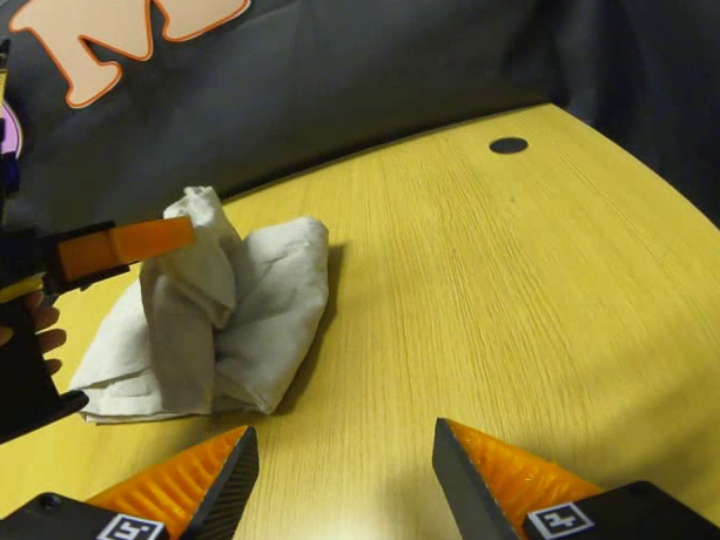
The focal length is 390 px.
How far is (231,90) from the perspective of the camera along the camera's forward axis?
0.507m

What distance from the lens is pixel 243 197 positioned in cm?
66.1

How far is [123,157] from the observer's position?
0.571 metres

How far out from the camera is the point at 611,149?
1.242 ft

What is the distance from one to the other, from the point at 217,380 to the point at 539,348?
25.4cm

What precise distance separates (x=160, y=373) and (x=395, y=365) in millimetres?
188

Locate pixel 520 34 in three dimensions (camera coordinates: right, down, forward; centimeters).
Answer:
(25.4, -40.8, 43.1)

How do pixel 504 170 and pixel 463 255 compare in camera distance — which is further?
pixel 504 170

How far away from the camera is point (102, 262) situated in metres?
0.190

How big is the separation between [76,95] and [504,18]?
0.716m

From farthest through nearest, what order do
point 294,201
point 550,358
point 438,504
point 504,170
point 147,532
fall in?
point 294,201
point 504,170
point 550,358
point 438,504
point 147,532

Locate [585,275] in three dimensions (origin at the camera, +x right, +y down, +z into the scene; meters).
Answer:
(0.187, 0.004, 0.272)

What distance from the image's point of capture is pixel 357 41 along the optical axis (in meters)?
0.459

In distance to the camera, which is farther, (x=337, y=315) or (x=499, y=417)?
(x=337, y=315)

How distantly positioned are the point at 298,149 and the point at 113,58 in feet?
1.253

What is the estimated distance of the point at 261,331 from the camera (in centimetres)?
31.7

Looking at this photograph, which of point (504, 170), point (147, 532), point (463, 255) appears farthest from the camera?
point (504, 170)

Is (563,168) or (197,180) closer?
(563,168)

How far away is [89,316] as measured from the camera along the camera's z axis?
0.551 metres

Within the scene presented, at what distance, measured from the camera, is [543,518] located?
66 millimetres

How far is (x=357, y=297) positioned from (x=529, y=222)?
0.189 meters

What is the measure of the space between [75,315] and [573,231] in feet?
2.688

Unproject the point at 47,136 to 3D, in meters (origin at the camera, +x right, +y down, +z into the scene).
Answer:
(-0.592, -0.297, 0.491)
